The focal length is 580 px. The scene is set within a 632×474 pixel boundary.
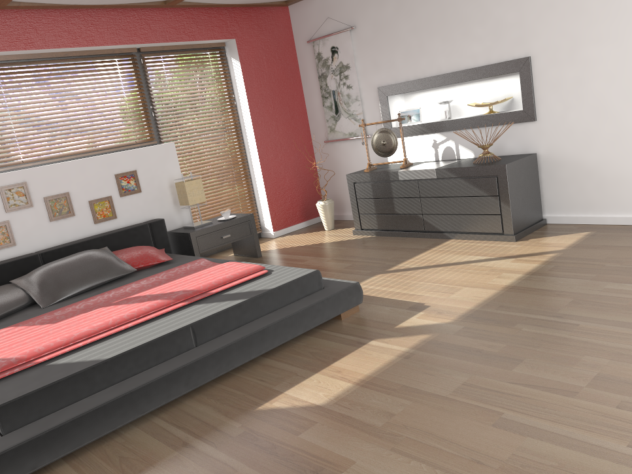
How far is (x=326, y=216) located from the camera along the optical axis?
6.14 m

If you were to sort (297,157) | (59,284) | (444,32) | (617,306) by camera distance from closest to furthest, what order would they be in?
(617,306) < (59,284) < (444,32) < (297,157)

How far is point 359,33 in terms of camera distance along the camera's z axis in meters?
5.76

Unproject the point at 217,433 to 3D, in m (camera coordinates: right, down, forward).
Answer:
(-0.42, 0.83, 2.45)

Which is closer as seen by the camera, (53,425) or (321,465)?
(321,465)

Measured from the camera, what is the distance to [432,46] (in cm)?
521

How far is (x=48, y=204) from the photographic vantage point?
4.64 meters

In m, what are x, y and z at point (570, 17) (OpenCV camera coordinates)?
(1.90, -1.63, 4.30)

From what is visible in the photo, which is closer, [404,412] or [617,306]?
[404,412]

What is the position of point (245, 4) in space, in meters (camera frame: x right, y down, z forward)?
(-0.68, -2.25, 5.62)

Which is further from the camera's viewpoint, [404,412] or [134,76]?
[134,76]

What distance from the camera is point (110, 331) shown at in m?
2.99

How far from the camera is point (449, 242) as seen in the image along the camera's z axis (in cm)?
481

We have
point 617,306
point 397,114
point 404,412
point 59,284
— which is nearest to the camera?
point 404,412

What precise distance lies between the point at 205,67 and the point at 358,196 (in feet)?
6.84

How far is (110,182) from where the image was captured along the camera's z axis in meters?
4.98

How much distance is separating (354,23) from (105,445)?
15.2 ft

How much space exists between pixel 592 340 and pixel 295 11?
4.91 meters

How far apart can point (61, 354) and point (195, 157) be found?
335 cm

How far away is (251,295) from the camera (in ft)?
10.7

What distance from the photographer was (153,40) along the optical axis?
5314 millimetres

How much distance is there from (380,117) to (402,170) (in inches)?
36.9

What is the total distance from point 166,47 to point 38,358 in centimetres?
369
